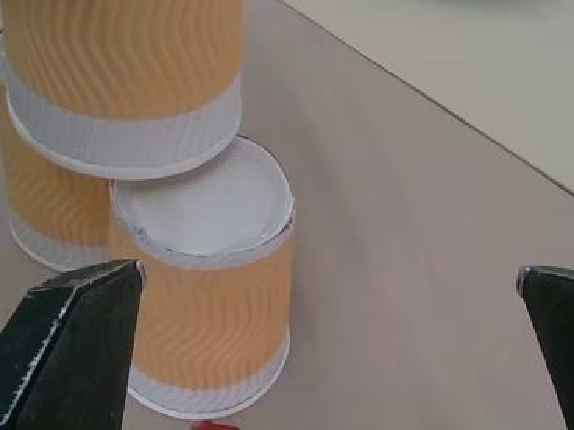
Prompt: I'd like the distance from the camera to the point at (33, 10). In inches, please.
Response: 6.3in

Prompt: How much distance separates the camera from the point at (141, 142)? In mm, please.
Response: 180mm

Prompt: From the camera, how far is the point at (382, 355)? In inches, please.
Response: 9.3in

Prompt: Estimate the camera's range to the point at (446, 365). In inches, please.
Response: 9.3in

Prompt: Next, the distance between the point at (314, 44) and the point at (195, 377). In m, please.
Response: 0.230m

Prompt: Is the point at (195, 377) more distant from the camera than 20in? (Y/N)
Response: N

